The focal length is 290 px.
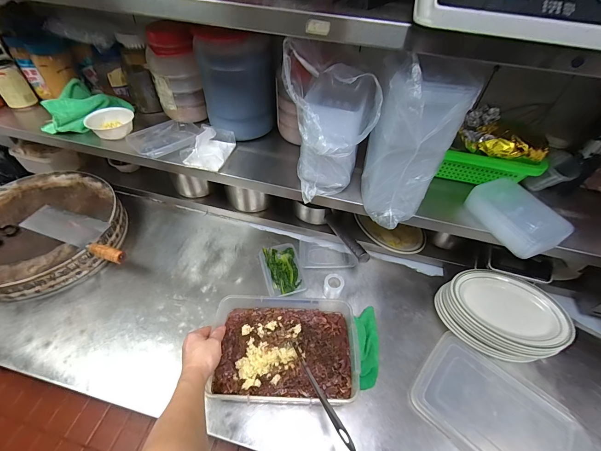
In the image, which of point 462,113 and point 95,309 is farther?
point 95,309

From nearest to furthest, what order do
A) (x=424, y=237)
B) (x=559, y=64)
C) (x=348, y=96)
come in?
1. (x=559, y=64)
2. (x=348, y=96)
3. (x=424, y=237)

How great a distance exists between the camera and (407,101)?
410 mm

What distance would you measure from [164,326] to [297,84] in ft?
2.075

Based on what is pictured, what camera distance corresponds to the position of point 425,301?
31.54 inches

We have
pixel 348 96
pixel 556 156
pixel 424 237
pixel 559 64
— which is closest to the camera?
pixel 559 64

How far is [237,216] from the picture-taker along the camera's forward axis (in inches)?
37.73

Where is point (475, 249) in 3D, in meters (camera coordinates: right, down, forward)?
(0.476, 0.066, 0.787)

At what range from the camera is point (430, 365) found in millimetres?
678

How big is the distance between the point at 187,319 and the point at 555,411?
0.858 metres

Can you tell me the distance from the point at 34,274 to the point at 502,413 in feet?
3.699

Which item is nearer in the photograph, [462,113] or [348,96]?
[462,113]

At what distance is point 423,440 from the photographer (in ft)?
1.926

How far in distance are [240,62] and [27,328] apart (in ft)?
2.641

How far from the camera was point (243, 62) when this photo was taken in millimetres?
625

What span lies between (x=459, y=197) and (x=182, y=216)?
808mm

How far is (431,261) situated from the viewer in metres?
0.847

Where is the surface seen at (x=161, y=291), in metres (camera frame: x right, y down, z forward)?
(-0.374, 0.178, 0.780)

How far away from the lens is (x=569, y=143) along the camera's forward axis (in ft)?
2.075

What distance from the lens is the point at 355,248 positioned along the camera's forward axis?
0.723m

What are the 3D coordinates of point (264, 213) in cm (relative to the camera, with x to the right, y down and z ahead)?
(-11.8, -3.8, 94.9)

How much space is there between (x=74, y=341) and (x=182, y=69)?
28.12 inches
